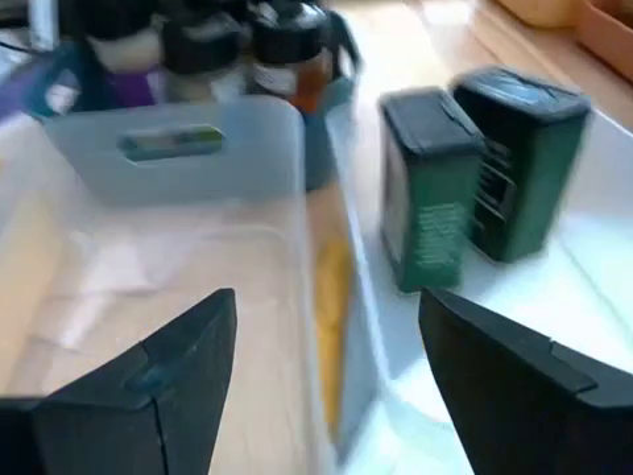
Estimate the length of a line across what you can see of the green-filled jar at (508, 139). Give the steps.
Actual span ~ 8.2 cm
Edges: (475, 243), (529, 77)
Span in the image = sqrt((529 - 475)**2 + (243 - 77)**2) = 175 px
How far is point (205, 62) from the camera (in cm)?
23.5
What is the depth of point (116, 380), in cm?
6.2
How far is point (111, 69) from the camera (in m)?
0.285
